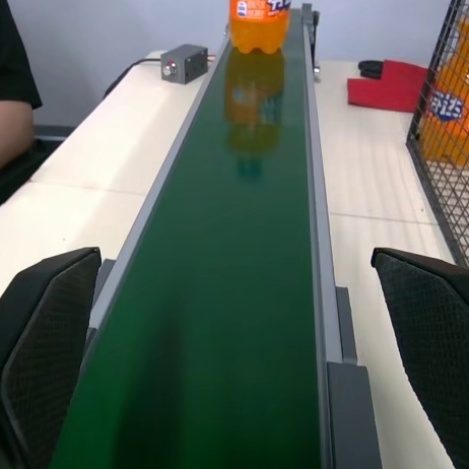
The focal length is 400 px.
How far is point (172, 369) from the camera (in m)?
0.13
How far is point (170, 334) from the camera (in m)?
0.14
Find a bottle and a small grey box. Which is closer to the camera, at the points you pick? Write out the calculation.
Bottle: at (259, 4), depth ≈ 38.4 cm
Small grey box: at (185, 63), depth ≈ 52.6 cm
Comparison: 38.4 < 52.6
Closer to the camera: bottle
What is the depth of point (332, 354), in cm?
13.9
